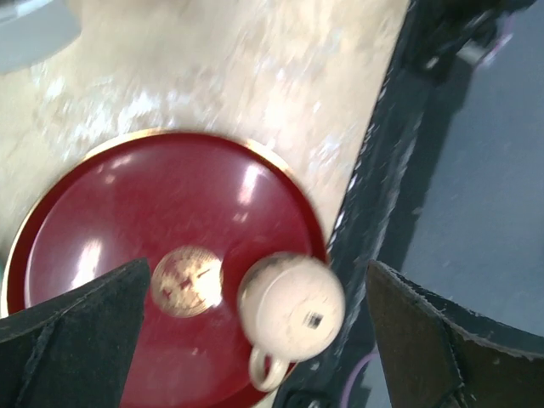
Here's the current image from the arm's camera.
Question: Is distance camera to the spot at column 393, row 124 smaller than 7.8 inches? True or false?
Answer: False

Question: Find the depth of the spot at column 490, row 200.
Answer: ~20.2 inches

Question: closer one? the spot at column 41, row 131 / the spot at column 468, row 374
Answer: The spot at column 468, row 374

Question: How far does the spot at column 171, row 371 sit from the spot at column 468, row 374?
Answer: ~14.2 inches

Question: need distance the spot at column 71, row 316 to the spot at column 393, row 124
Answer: ~16.6 inches

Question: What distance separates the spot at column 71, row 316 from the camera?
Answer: ~3.6 inches

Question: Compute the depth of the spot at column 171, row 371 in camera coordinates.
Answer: ~14.6 inches

